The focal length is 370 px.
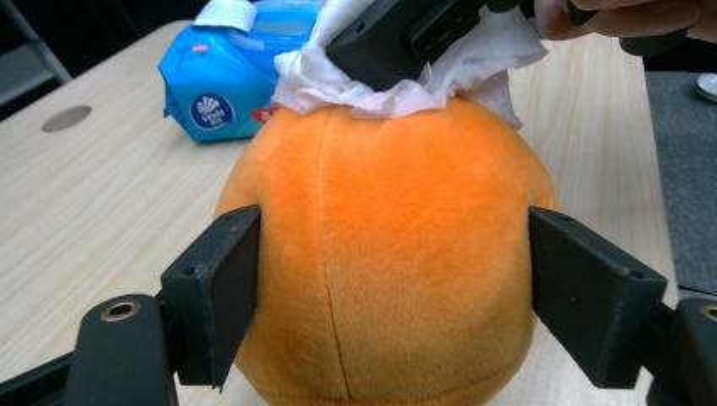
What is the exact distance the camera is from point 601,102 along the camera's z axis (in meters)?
0.271

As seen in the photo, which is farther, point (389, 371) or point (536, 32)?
point (536, 32)

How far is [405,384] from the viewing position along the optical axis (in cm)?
6.9

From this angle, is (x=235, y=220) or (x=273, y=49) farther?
(x=273, y=49)

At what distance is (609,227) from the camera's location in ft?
0.644

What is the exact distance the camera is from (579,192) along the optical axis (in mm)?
215

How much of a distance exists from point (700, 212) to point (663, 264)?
3.503ft

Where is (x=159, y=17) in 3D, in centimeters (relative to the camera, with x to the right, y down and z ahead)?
(-69.1, -64.5, 126.5)

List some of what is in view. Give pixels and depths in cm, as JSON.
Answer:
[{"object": "orange plush ball", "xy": [381, 254], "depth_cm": 7.2}]

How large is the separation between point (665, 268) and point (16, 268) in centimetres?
38.0

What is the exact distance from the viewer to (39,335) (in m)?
0.201

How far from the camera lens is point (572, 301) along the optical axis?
0.073 metres

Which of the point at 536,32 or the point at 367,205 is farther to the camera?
the point at 536,32

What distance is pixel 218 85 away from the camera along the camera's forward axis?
26.5 cm

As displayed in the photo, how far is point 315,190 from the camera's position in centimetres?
8.0

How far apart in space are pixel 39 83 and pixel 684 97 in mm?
2597

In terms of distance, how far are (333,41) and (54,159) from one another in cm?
35.4

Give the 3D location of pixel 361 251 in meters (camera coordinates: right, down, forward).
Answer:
(0.000, 0.009, 0.072)
